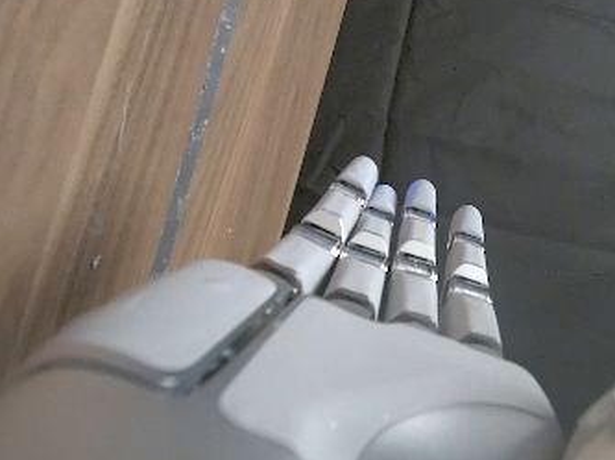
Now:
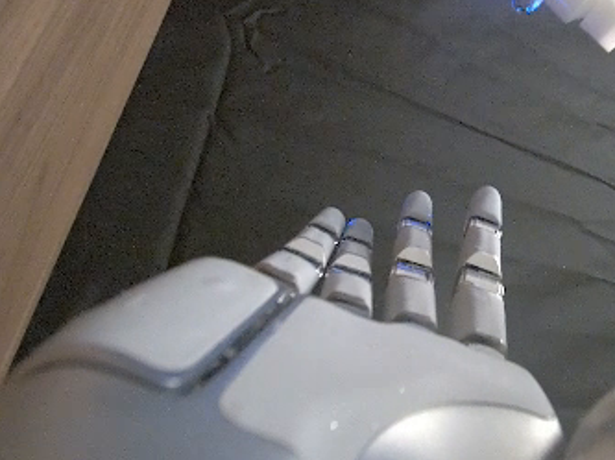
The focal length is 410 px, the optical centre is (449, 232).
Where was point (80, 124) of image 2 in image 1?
out of view
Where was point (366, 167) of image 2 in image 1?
[547, 21]
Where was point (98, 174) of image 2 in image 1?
[339, 34]
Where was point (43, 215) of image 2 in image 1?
[317, 55]
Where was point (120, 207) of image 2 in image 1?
[355, 61]
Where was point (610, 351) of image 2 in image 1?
out of view
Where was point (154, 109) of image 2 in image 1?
out of view
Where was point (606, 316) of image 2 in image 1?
out of view
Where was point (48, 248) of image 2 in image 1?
[317, 86]
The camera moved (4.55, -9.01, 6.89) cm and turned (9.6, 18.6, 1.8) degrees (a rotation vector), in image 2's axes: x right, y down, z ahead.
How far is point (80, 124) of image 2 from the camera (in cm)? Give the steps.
Same point in image 1: out of view, so can't triangulate
Depth ≈ 36.5 cm
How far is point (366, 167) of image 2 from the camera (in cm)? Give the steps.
Same point in image 1: (547, 21)
Lens distortion: small, but non-square pixels can throw off triangulation
Depth ≈ 55.6 cm
